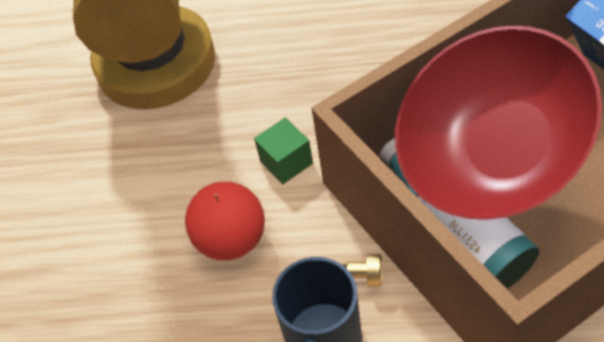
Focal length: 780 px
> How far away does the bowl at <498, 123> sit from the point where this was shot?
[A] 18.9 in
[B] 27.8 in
B
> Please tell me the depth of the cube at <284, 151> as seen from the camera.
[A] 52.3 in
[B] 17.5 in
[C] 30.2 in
C
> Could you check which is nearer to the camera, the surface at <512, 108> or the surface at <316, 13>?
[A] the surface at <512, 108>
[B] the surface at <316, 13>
A
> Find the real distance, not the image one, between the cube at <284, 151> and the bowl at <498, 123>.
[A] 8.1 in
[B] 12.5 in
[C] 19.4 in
A
